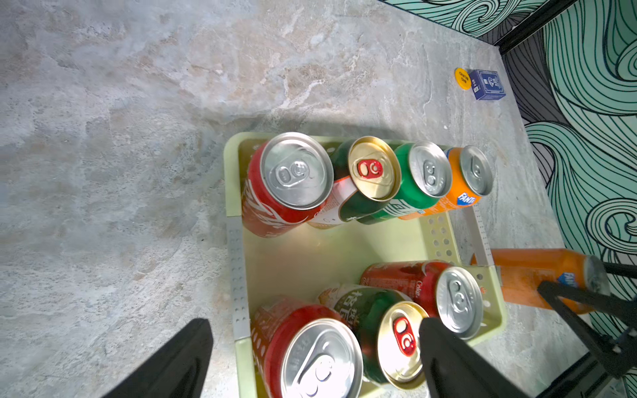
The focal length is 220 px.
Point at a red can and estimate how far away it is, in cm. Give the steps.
Location: (288, 184)
Endpoints: (246, 177), (328, 195)
Apparent size = √((328 - 246)² + (195 - 177)²) = 84 px
Actual size ≈ 5.8 cm
Depth = focal length · actual size / apparent size = 220 · 5.8 / 84 = 15.2 cm
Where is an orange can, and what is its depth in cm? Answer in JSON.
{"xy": [472, 185], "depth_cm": 23.2}
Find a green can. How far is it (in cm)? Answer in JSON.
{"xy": [425, 184], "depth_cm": 20.5}
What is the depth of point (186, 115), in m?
0.249
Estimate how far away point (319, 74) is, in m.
0.338
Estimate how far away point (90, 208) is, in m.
0.199
